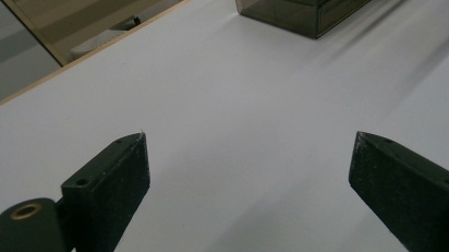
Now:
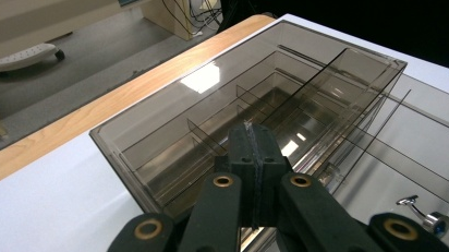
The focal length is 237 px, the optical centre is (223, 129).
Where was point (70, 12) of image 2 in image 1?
out of view
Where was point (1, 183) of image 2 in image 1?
[141, 30]
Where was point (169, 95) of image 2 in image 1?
out of view
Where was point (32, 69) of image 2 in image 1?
hidden
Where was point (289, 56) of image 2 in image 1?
out of view
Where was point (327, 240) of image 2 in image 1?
on the gripper
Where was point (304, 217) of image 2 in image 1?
on the gripper
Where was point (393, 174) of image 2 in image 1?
out of view
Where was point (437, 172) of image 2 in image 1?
out of view
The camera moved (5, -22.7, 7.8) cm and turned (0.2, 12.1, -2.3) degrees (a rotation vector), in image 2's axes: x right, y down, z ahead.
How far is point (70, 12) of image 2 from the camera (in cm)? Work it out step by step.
Match in image 1: out of view, so can't triangulate
Depth ≈ 108.6 cm
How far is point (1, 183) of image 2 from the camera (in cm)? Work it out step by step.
Match in image 1: (141, 30)
Lens distortion: small
With the camera's turn undone = (141, 30) rotated by (-0.2, -12.1, 2.3) degrees = (84, 16)
Disparity in y = 16 − 183 = -167 px
Pixels from centre = 16 − 129 = -113 px
Depth = (focal length × move down − pixels from centre × move ahead) ÷ disparity = (237 × (-22.7) − (-113) × 7.8) ÷ (-167) = (-5379.9 − (-881.4)) ÷ (-167) = -4498.5 ÷ (-167) = 26.9 cm
